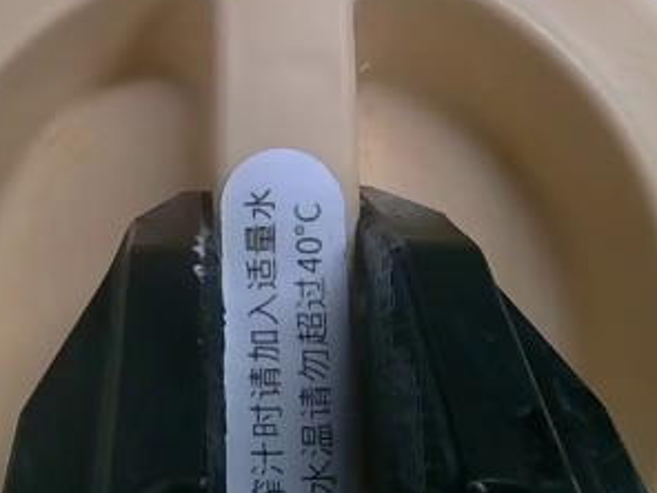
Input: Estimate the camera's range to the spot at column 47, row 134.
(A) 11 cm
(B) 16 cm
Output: (A) 11 cm
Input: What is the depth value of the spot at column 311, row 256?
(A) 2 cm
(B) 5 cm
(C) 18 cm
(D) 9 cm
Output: (D) 9 cm
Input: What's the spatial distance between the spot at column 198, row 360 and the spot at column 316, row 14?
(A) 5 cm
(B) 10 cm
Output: (A) 5 cm
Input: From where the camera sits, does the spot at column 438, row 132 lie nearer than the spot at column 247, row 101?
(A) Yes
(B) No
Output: (B) No
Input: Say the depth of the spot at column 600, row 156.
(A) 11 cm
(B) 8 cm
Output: (A) 11 cm
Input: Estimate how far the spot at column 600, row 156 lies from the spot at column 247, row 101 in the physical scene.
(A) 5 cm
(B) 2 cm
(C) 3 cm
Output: (A) 5 cm
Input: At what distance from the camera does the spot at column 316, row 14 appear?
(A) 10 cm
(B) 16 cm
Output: (A) 10 cm
